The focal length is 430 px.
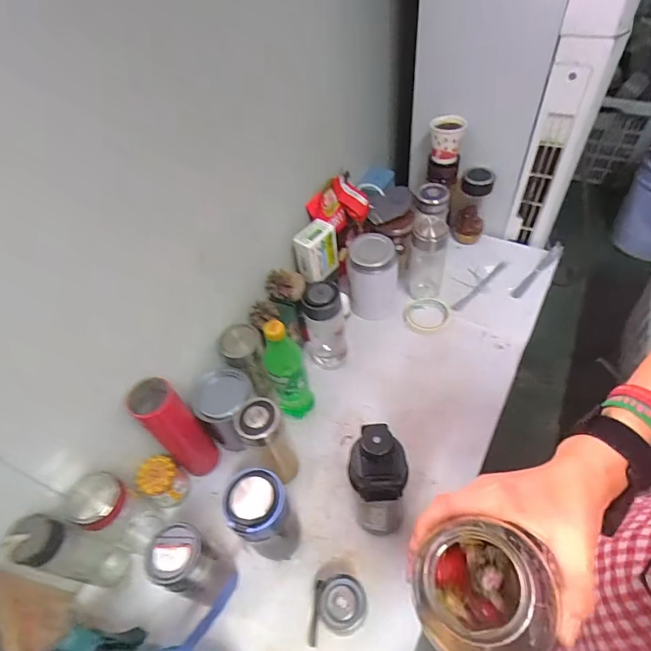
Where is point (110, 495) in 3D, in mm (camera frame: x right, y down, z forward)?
(-281, 223, 562)

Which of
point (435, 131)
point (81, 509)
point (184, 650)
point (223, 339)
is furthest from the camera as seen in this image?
point (435, 131)

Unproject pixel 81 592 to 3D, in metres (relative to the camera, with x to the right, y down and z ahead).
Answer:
(-0.349, 0.382, 0.615)

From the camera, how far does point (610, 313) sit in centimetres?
130.4

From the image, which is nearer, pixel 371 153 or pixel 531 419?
pixel 371 153

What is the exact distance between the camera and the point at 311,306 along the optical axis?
2.301ft

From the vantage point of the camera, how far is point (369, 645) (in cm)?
58.1

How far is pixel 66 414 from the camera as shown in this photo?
34.88 inches

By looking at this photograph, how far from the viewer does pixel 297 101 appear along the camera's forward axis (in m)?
0.58

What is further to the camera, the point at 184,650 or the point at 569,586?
the point at 184,650

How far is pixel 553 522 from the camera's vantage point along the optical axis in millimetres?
284

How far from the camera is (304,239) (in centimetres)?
74.9

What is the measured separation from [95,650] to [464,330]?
0.72 meters

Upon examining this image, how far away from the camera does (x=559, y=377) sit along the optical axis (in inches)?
51.53

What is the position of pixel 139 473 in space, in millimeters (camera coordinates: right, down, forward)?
(-281, 222, 648)

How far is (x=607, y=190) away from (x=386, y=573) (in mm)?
1584

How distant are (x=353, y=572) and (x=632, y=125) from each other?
62.14 inches

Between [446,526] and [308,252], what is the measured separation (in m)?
0.55

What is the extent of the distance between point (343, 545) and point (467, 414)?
29.7cm

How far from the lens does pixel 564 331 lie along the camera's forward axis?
132.2 cm

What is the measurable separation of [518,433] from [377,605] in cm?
85.5

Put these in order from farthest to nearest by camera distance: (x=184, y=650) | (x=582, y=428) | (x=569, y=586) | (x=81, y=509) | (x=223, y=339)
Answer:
(x=223, y=339), (x=81, y=509), (x=184, y=650), (x=582, y=428), (x=569, y=586)

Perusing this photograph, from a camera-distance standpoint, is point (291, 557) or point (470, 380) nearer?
point (291, 557)
